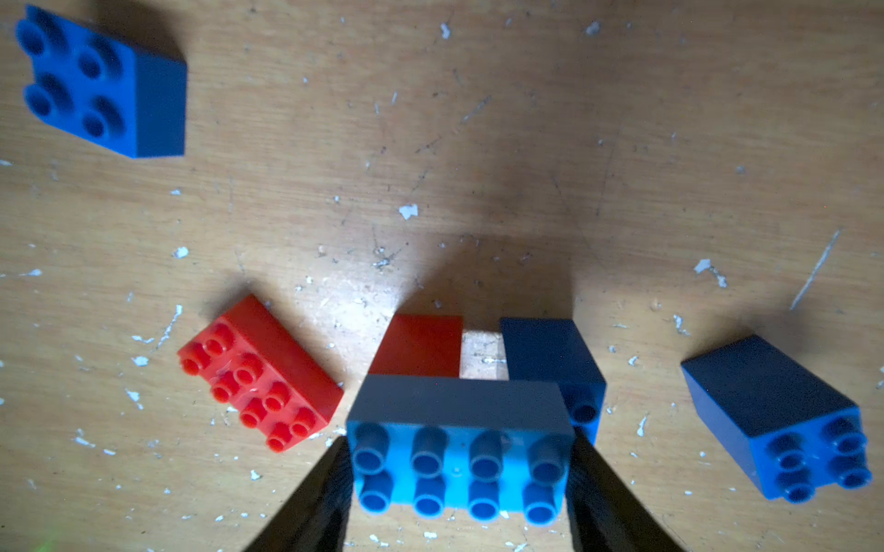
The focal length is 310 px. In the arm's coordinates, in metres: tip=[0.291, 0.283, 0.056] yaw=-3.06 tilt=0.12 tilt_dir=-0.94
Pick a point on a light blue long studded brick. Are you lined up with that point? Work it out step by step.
Light blue long studded brick: at (452, 443)
Going straight down, the gripper lands at: (448, 450)
Error right in the image ≈ 0.002 m
Error up in the image ≈ 0.017 m
Image right, in the arm's axes = (cos(yaw), sin(yaw)) = (cos(-3.06), sin(-3.06)) = (-0.997, -0.082)
Image up, in the arm's axes = (-sin(yaw), cos(yaw)) = (0.082, -0.997)
Move = error right × image right + error up × image up = 0.002 × (-0.997, -0.082) + 0.017 × (0.082, -0.997) = (-0.001, -0.017) m
Goal = tip + move = (0.291, 0.283) + (-0.001, -0.017) = (0.290, 0.266) m
Distance to move = √((-0.001)² + (-0.017)²) = 0.017 m
Lined up (within 0.02 m)? 0.017 < 0.02, so yes
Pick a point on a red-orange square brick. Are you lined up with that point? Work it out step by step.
Red-orange square brick: at (262, 374)
Going straight down, the gripper lands at: (448, 450)
Error right in the image ≈ -0.082 m
Error up in the image ≈ -0.004 m
Image right, in the arm's axes = (cos(yaw), sin(yaw)) = (cos(-3.06), sin(-3.06)) = (-0.997, -0.082)
Image up, in the arm's axes = (-sin(yaw), cos(yaw)) = (0.082, -0.997)
Move = error right × image right + error up × image up = -0.082 × (-0.997, -0.082) + (-0.004) × (0.082, -0.997) = (0.081, 0.011) m
Goal = tip + move = (0.291, 0.283) + (0.081, 0.011) = (0.372, 0.294) m
Distance to move = √(0.081² + 0.011²) = 0.082 m
Lined up (within 0.02 m)? 0.082 ≥ 0.02, so no
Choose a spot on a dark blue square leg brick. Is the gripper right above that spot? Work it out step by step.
Dark blue square leg brick: at (108, 93)
Going straight down, the gripper lands at: (448, 450)
Error right in the image ≈ -0.109 m
Error up in the image ≈ 0.095 m
Image right, in the arm's axes = (cos(yaw), sin(yaw)) = (cos(-3.06), sin(-3.06)) = (-0.997, -0.082)
Image up, in the arm's axes = (-sin(yaw), cos(yaw)) = (0.082, -0.997)
Move = error right × image right + error up × image up = -0.109 × (-0.997, -0.082) + 0.095 × (0.082, -0.997) = (0.116, -0.086) m
Goal = tip + move = (0.291, 0.283) + (0.116, -0.086) = (0.407, 0.197) m
Distance to move = √(0.116² + (-0.086)²) = 0.144 m
Lined up (within 0.02 m)? 0.144 ≥ 0.02, so no
